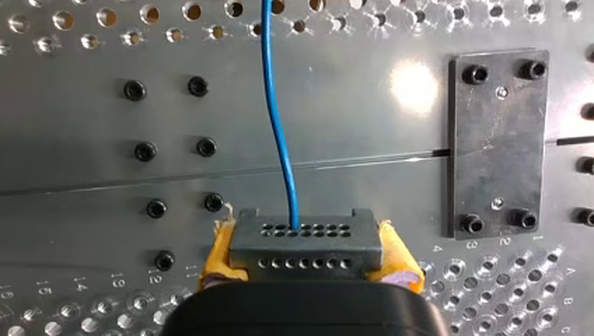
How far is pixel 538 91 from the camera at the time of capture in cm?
22.0

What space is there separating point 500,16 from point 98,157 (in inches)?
8.50

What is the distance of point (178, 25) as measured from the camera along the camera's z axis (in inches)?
7.99

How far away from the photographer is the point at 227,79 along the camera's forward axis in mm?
211

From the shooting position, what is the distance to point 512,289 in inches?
10.02

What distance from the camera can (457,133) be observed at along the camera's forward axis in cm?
22.4

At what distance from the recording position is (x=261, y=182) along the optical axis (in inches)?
8.87

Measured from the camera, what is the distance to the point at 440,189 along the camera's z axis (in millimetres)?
235

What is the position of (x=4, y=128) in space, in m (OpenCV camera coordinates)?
(-0.145, -0.025, 0.208)

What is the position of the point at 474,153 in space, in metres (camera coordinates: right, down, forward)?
(0.094, -0.014, 0.227)

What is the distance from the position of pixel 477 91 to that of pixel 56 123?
0.212 metres

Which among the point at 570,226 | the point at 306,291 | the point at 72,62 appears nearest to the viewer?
the point at 306,291

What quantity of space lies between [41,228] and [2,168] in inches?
1.41

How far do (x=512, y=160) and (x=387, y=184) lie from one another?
0.068 m

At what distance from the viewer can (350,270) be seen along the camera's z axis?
11.0 cm

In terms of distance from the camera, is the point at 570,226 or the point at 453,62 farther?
the point at 570,226

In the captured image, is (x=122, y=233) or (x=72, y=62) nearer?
(x=72, y=62)

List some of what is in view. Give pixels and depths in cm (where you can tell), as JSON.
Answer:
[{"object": "grey connector", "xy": [304, 237], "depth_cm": 11.3}, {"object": "black bracket plate", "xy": [499, 143], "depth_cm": 22.6}, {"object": "thin blue cable", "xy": [280, 132]}]
